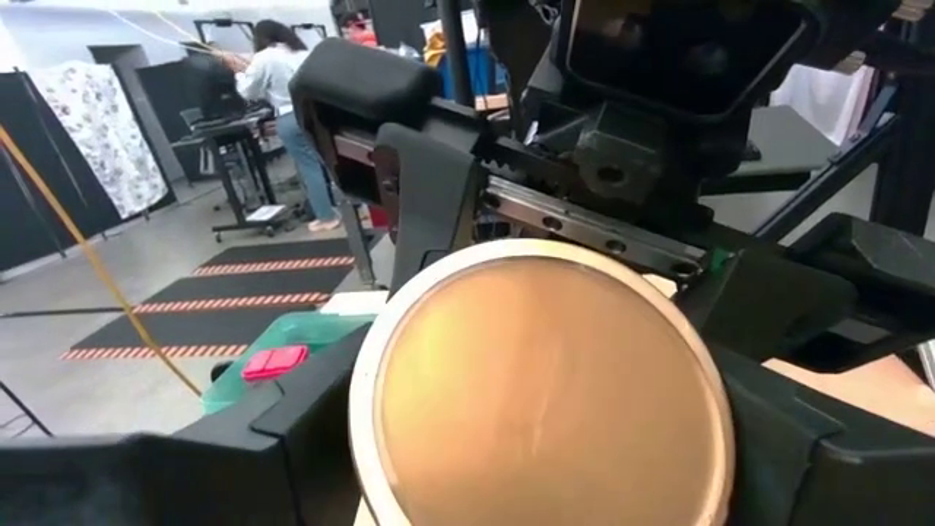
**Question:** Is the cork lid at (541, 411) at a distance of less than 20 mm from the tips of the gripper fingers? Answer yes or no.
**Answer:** no

